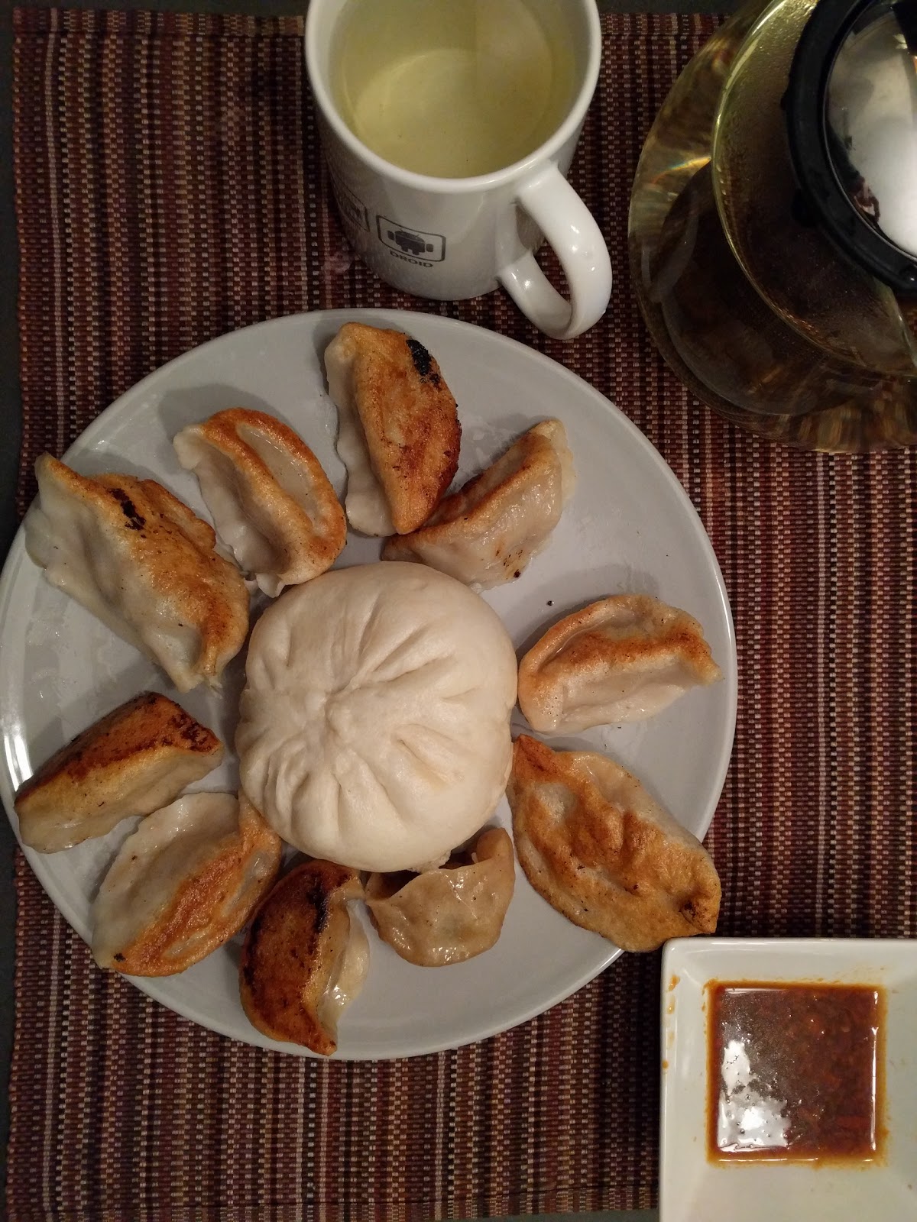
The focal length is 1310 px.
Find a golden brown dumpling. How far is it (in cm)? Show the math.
Location: (140, 567)
Opposite edges: (36, 472), (234, 655)
Span in the image = √((234 − 36)² + (655 − 472)²) = 270 px
Actual span ≈ 9.1 cm
Depth = focal length × actual span / span in the image = 1310 × 9.1 / 270 = 44.2 cm
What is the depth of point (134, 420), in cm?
45.2
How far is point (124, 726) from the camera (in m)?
0.440
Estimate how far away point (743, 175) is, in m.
0.386
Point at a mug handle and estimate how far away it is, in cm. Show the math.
Location: (571, 256)
Opposite edges: (552, 164), (568, 339)
Span in the image = √((568 − 552)² + (339 − 164)²) = 176 px
Actual span ≈ 5.2 cm
Depth = focal length × actual span / span in the image = 1310 × 5.2 / 176 = 38.7 cm
